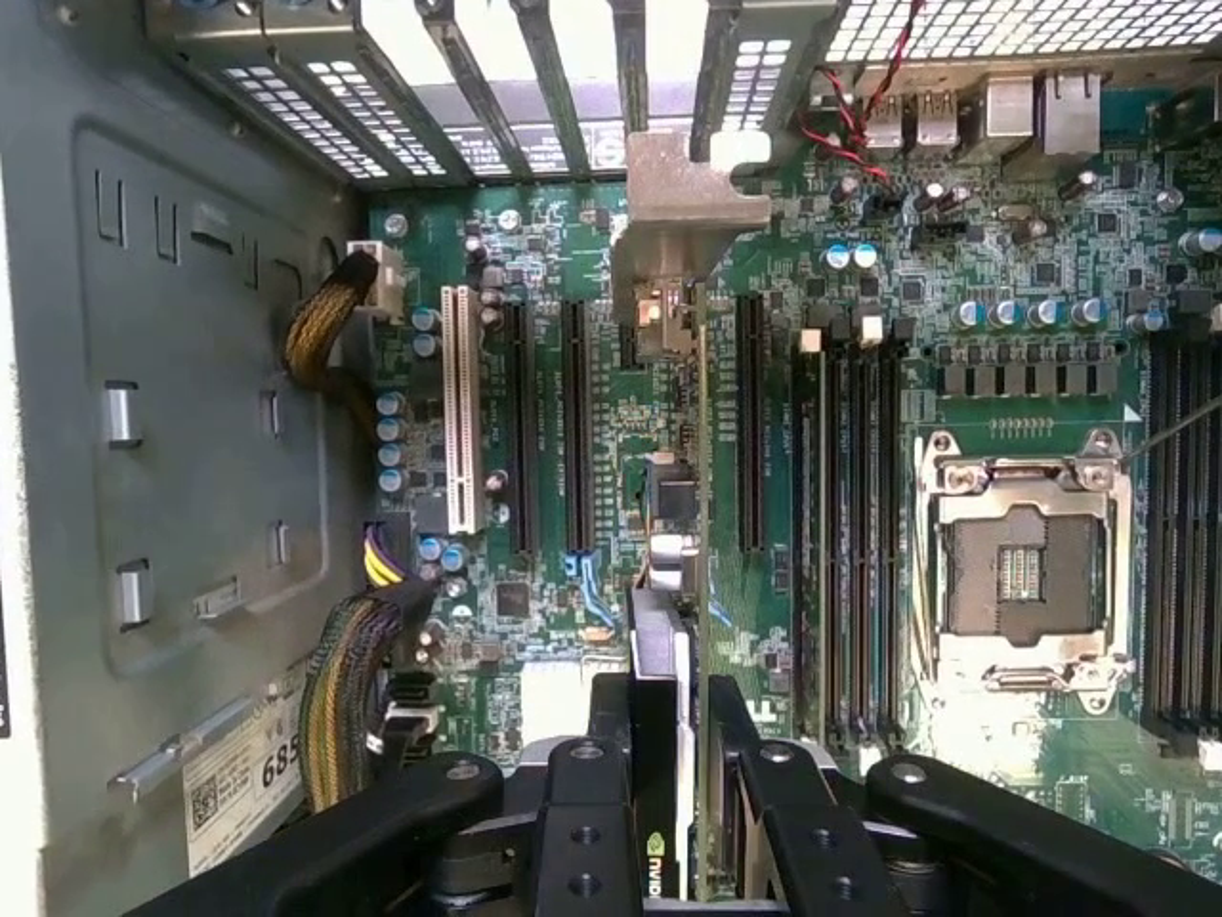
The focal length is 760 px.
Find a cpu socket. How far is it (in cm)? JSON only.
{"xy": [1016, 575], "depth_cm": 26.7}
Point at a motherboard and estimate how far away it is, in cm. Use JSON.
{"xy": [575, 554], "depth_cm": 27.3}
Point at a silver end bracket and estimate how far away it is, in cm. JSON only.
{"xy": [692, 201], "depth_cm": 13.1}
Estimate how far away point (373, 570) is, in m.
0.246
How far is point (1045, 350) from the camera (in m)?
0.261
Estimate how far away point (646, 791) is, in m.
0.154
